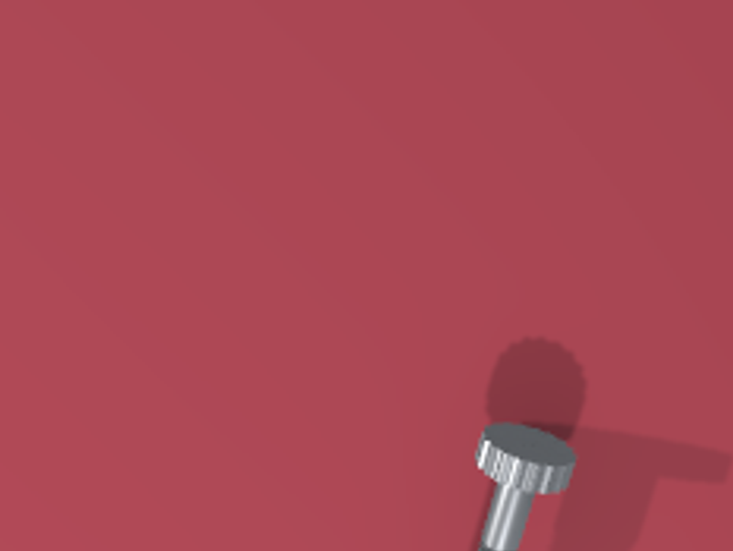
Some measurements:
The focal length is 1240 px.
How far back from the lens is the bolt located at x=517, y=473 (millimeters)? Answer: 348 millimeters
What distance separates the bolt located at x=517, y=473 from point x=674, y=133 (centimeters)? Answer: 10.7 centimeters
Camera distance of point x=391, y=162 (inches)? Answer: 14.2 inches
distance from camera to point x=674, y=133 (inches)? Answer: 13.6 inches
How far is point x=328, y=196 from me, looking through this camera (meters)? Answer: 0.367 meters
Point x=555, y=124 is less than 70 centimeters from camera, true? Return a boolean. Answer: true
